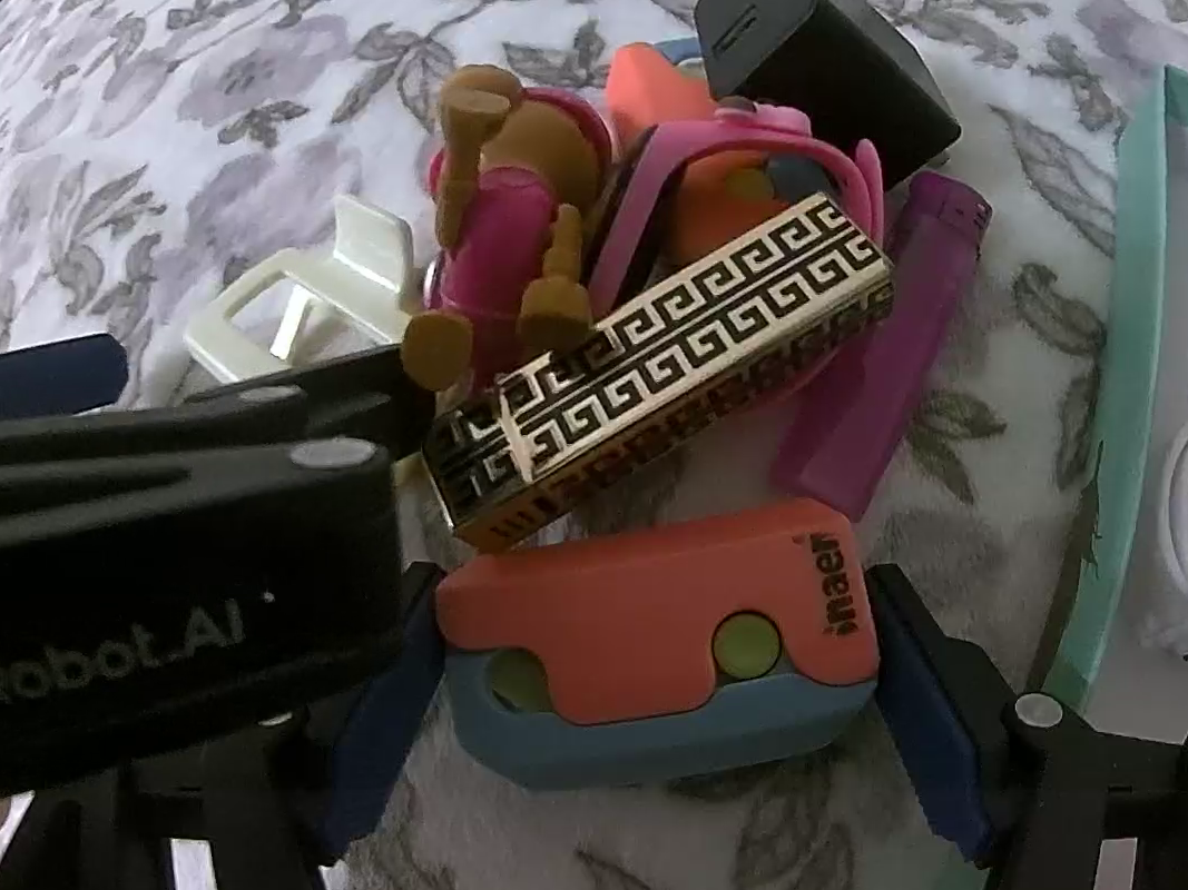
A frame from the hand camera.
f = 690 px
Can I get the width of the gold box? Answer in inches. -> 0.9
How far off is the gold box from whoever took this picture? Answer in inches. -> 4.0
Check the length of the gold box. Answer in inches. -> 3.1
